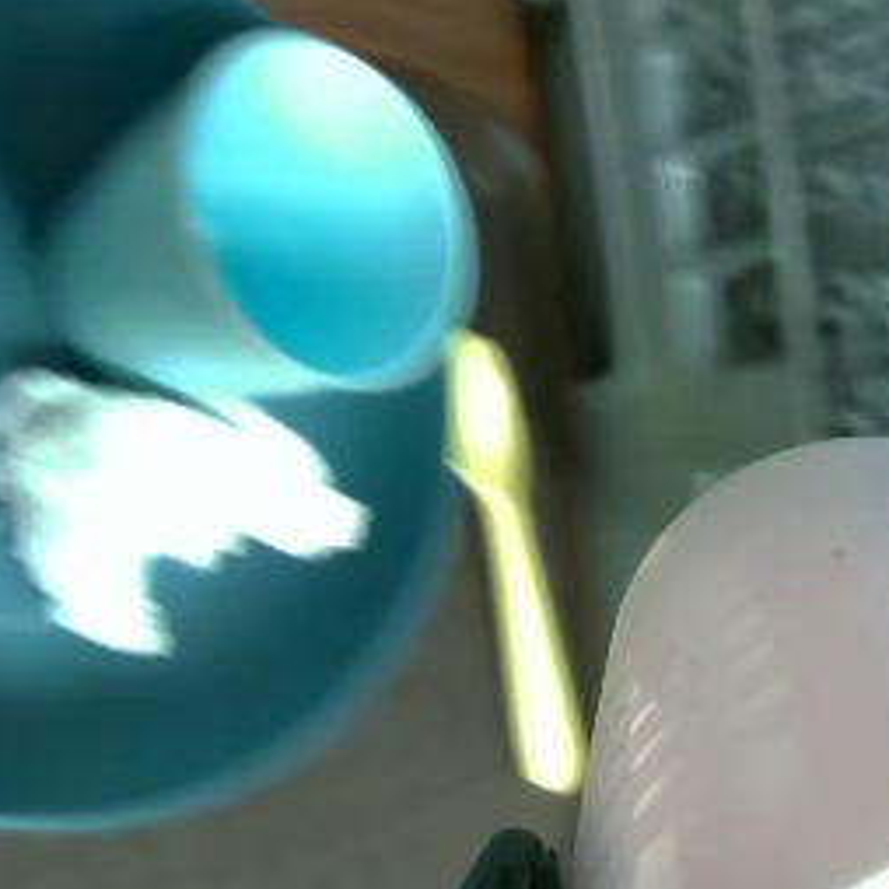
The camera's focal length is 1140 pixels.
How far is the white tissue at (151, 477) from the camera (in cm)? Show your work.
Physical size ≈ 6.5 cm
Endpoints: (17, 555), (263, 414)
Size in the image = √((263 - 17)² + (555 - 414)²) = 284 px
Distance from the camera = focal length × physical size / size in the image = 1140 × 6.5 / 284 = 26.1 cm
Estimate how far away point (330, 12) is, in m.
0.368
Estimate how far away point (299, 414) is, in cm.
32.4
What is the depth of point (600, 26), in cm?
40.5
